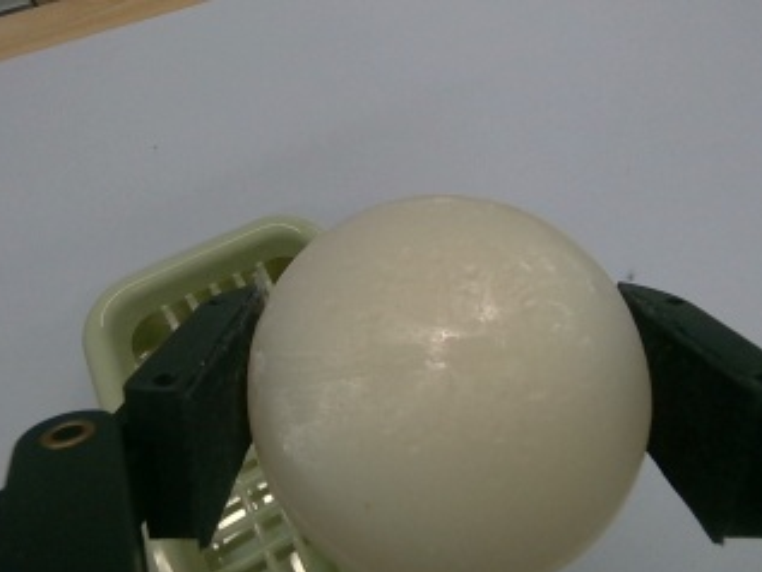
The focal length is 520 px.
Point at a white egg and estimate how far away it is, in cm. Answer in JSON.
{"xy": [450, 380], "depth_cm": 7.2}
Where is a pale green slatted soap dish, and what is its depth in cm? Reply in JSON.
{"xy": [258, 546], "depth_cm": 14.9}
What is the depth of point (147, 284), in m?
0.171
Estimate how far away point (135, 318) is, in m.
0.173
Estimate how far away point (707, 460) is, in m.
0.074
